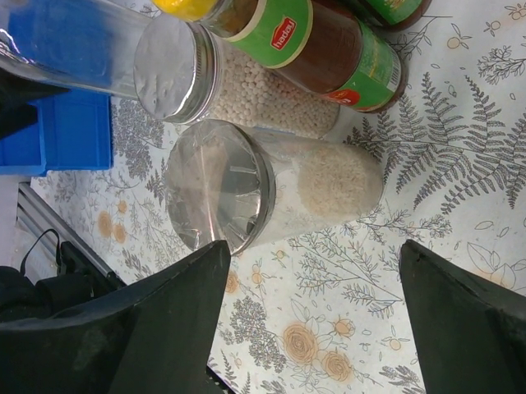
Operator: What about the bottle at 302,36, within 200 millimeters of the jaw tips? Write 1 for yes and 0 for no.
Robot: 1
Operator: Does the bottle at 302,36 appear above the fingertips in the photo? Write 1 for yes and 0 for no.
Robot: 1
